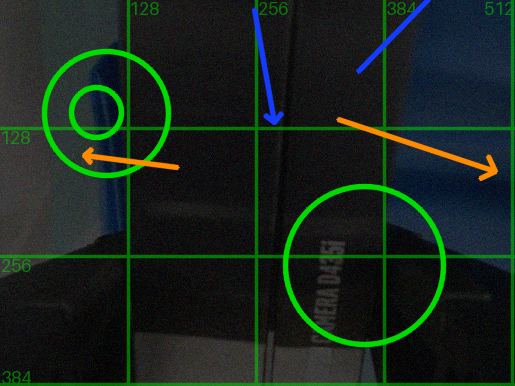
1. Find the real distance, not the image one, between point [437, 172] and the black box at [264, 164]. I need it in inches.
Roughly 4.1 in in a straight line.
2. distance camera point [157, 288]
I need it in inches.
The camera is 4.9 in from point [157, 288].
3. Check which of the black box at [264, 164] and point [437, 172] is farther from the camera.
Point [437, 172], by depth.
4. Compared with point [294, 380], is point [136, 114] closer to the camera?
yep
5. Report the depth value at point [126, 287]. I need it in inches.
It's about 5.0 in away.
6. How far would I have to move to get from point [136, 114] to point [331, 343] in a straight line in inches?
Roughly 2.5 in in a straight line.
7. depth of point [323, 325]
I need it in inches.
Looks like 4.8 in.
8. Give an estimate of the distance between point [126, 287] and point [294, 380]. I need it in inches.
Roughly 1.7 in in a straight line.
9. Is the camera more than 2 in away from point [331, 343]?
yep
